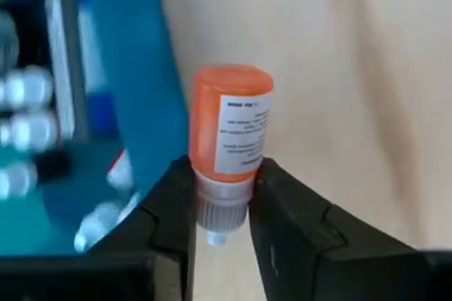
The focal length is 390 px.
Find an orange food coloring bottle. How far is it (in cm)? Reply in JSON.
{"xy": [232, 91], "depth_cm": 9.0}
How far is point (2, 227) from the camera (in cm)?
24.6
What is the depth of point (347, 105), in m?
0.163
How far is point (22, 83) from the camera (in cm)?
17.6
